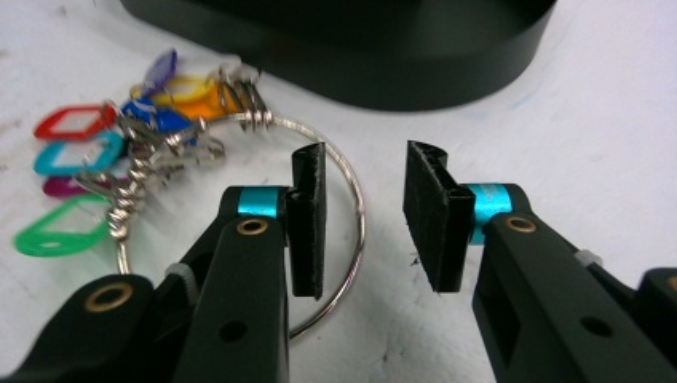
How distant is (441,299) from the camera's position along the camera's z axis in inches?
4.46

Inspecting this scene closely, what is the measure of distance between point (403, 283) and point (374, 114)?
0.082 metres

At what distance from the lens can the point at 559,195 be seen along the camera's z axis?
13.2 centimetres

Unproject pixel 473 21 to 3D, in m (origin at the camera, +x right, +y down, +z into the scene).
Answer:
(0.078, -0.097, 0.198)

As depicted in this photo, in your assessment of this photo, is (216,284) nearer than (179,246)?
Yes

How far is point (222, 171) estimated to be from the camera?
5.88 inches

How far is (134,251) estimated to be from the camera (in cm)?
13.0

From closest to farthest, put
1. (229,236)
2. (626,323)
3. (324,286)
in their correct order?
(626,323) → (229,236) → (324,286)

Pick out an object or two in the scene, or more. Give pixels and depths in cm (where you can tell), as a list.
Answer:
- key ring (350, 205)
- clustered clips (152, 150): 13.3 cm

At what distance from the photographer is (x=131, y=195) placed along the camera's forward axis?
0.116m

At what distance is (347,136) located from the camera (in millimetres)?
156

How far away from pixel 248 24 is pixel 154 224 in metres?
0.100

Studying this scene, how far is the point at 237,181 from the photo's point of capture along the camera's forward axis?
14.6 cm

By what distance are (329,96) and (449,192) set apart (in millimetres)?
105

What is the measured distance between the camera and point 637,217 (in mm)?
125

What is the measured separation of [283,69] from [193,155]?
2.48 inches

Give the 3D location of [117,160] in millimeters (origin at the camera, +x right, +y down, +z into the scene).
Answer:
(-91, -13, 142)
